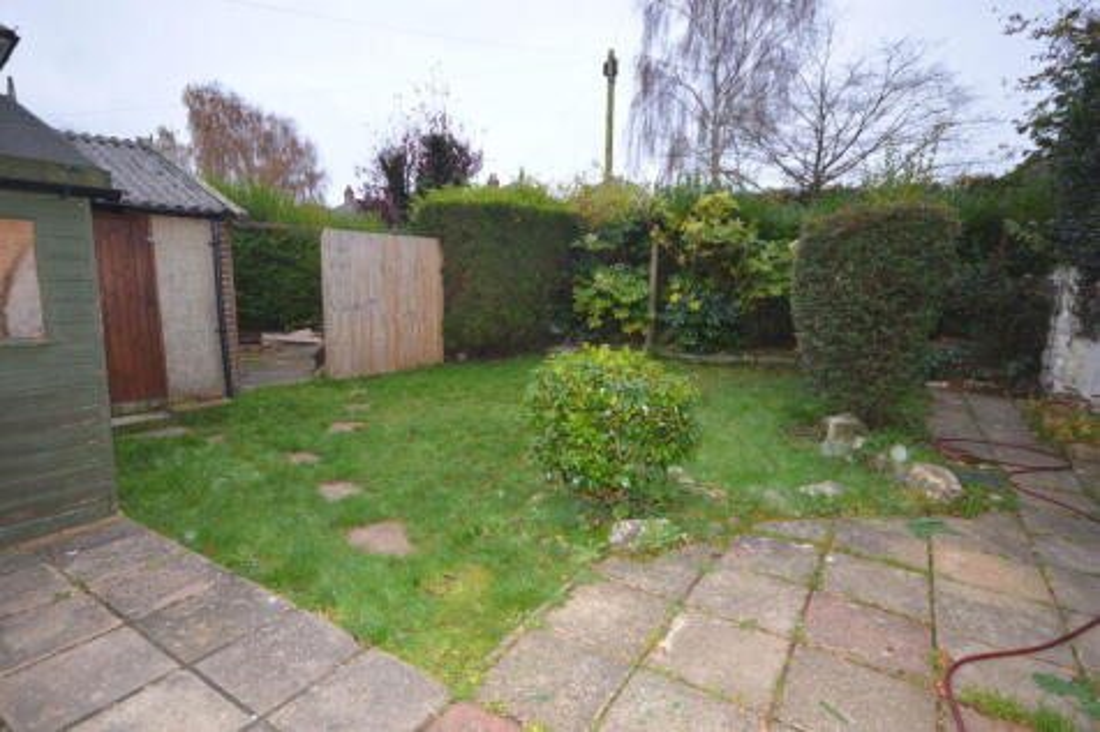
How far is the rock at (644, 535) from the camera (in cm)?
269.1
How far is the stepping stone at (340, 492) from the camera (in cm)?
333.0
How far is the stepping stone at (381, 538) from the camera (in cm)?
267.9
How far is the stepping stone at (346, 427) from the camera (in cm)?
479.8
